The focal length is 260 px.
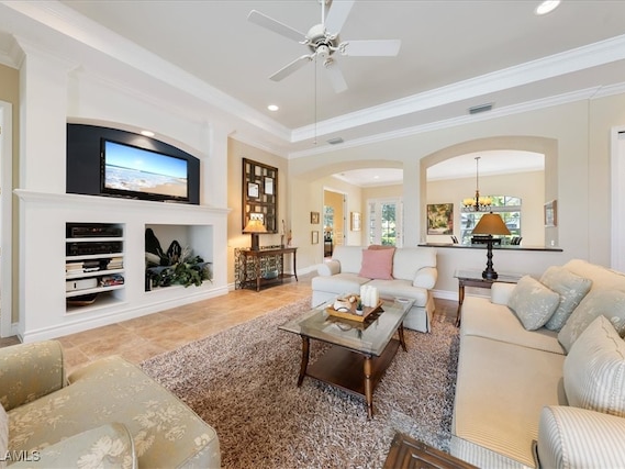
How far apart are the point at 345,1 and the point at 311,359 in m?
2.65

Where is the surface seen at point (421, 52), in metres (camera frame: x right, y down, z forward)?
(1.16, -1.94, 2.76)

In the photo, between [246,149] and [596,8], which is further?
[246,149]

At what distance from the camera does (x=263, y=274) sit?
4.92 meters

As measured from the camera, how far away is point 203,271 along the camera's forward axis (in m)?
4.06

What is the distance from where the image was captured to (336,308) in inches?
83.5

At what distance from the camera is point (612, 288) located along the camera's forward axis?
1.43 metres

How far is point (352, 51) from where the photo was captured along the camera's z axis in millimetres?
2098

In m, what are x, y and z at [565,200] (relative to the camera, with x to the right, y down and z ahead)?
(3.23, -0.43, 3.29)

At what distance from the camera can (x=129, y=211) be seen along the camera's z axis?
3.16 meters

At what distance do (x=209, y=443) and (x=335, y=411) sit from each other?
37.5 inches

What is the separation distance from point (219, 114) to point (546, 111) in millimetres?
4448

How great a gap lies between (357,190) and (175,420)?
30.1 ft

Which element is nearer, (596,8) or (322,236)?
(596,8)

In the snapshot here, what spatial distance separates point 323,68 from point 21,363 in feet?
11.2

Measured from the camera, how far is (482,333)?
1.74 metres

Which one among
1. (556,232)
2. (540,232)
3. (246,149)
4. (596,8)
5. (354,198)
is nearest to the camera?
(596,8)

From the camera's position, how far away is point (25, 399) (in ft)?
3.55

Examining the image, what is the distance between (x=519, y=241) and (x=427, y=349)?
11.2ft

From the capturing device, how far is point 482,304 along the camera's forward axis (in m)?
2.24

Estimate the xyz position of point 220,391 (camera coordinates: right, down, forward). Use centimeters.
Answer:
(-62, 105, 175)

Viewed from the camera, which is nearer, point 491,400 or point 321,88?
point 491,400

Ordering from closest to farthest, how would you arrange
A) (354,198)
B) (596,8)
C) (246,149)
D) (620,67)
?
1. (596,8)
2. (620,67)
3. (246,149)
4. (354,198)
